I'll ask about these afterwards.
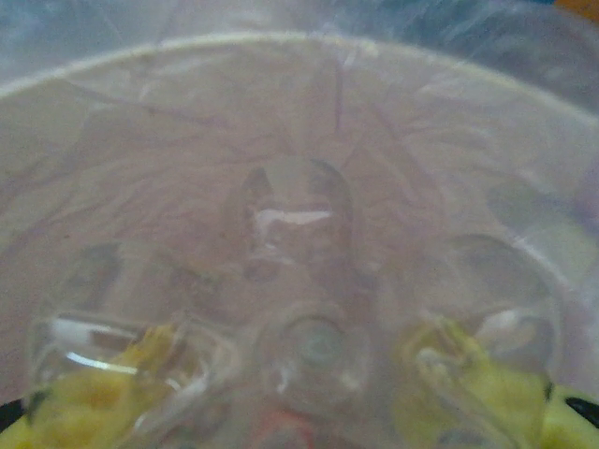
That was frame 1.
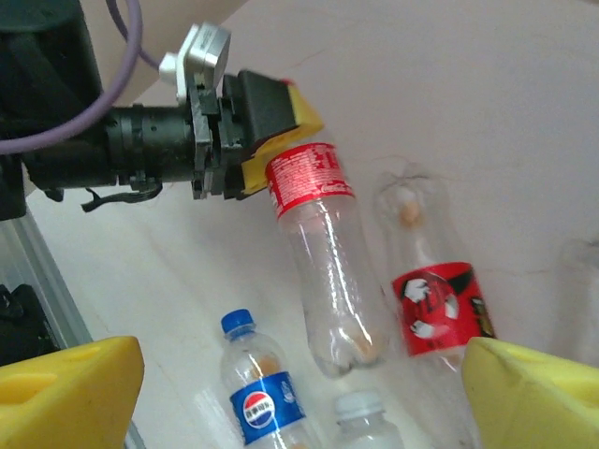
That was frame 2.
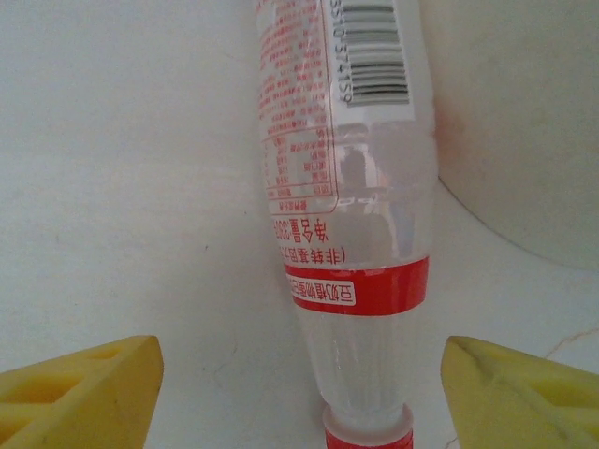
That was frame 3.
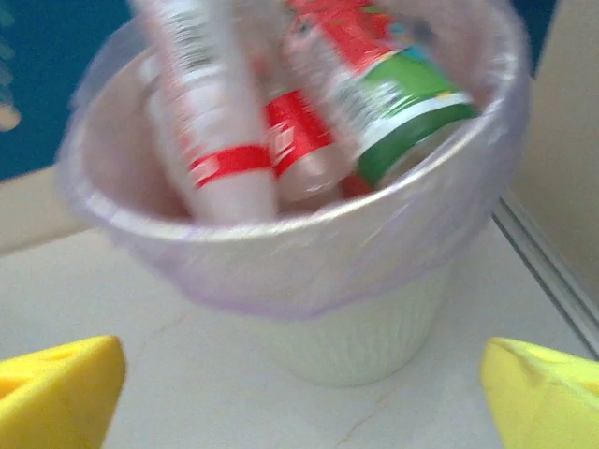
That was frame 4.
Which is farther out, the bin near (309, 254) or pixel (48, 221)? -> pixel (48, 221)
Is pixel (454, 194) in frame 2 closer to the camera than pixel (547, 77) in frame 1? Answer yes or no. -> no
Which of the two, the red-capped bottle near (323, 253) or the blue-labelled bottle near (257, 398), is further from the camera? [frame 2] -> the blue-labelled bottle
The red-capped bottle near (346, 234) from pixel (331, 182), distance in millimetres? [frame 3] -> approximately 14 mm
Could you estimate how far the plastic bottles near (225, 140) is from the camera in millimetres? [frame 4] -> approximately 196 mm
